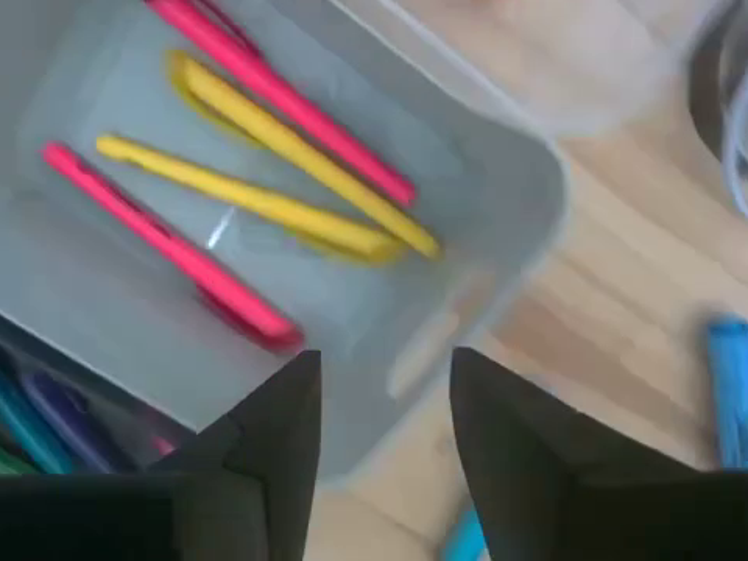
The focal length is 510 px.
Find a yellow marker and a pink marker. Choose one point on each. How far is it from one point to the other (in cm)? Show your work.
Yellow marker: pixel (195, 80), depth ≈ 20.6 cm
Pink marker: pixel (275, 332), depth ≈ 23.2 cm
Offset across the image ≈ 11.0 cm
Depth offset = 23.2 - 20.6 = 2.6 cm
Straight-line distance = √(offset across the image² + depth offset²) = √(11.0² + 2.6²) = 11.3 cm
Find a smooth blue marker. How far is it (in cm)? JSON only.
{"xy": [36, 437], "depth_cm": 24.4}
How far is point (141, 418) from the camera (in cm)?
25.6
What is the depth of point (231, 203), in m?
0.23
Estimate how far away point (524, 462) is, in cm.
7.2
